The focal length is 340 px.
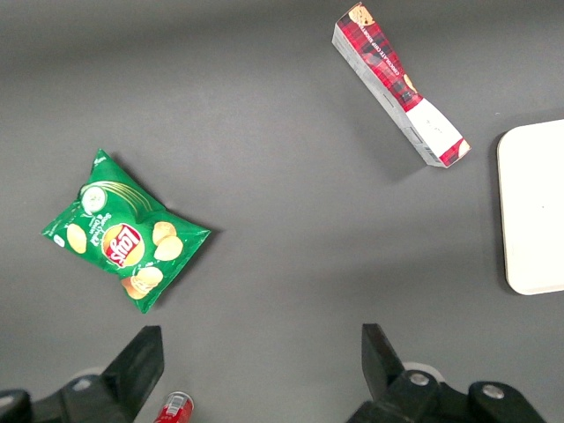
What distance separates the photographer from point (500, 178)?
0.540m

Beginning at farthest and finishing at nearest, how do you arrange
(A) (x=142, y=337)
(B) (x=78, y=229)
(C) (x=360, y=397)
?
(C) (x=360, y=397), (B) (x=78, y=229), (A) (x=142, y=337)

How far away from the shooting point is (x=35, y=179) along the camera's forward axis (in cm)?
54.9

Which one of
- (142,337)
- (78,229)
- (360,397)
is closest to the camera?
(142,337)

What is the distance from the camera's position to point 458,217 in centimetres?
55.4

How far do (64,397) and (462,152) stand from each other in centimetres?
50.9

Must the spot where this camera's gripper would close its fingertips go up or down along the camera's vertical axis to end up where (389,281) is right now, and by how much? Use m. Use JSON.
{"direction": "down", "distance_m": 0.058}

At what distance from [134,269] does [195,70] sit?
31.4 centimetres

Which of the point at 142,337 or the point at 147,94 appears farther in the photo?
the point at 147,94

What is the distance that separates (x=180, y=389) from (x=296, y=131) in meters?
0.492

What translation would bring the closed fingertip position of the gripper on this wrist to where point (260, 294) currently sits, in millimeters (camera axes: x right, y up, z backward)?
(-29, -81, -415)

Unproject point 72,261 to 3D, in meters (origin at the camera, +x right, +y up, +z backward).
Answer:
(-0.355, -0.076, -0.569)

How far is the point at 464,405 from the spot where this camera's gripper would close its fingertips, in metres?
0.092

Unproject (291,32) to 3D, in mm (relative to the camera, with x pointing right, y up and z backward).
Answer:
(10, 277, -511)

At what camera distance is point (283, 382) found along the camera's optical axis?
60.4cm

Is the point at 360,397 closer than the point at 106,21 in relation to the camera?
No

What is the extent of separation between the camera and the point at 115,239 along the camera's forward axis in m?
0.485

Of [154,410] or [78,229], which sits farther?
[154,410]

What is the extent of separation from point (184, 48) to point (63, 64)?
18.9cm

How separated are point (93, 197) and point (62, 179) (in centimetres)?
11.9

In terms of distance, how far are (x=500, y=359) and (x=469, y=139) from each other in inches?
15.22

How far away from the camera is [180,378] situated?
60.5cm

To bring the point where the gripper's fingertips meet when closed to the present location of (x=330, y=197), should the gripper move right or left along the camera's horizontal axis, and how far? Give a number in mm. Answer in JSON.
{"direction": "right", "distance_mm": 85}

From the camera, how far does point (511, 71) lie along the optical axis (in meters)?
0.518

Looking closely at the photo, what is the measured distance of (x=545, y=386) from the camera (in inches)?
23.58

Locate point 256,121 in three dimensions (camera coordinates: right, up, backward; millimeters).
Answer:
(-44, 148, -533)

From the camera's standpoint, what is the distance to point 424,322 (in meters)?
0.585
